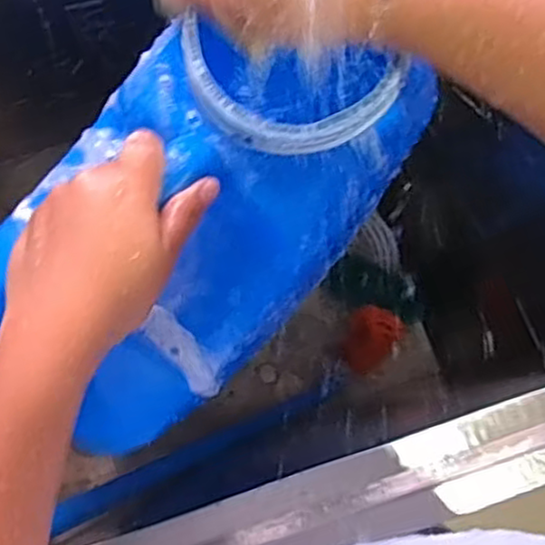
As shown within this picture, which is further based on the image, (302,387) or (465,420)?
(302,387)

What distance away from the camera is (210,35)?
1.222ft

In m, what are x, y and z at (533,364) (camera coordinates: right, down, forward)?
(0.274, 0.098, 0.805)

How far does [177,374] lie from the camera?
411 millimetres

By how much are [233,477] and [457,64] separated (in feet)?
1.18

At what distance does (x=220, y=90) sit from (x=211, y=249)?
9.7 centimetres

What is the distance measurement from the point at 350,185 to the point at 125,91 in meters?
0.15

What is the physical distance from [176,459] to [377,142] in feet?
1.18

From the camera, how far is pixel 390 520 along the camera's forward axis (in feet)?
1.69

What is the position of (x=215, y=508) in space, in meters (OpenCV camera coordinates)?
(-0.043, 0.169, 0.501)

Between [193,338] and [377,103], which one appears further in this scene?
[193,338]

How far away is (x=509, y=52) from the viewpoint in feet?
1.05

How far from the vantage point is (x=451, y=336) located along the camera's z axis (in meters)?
0.85

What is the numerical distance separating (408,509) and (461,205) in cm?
40.0

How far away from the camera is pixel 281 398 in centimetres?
86.6

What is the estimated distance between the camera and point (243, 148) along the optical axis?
1.279ft

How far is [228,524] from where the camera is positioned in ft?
1.63

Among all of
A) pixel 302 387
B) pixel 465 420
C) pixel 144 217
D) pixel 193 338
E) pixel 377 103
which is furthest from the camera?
pixel 302 387

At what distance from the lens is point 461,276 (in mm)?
841

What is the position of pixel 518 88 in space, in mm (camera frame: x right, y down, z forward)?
(106, -82, 327)

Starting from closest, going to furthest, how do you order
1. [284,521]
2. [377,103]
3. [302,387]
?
[377,103], [284,521], [302,387]

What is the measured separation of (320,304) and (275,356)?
0.09 m
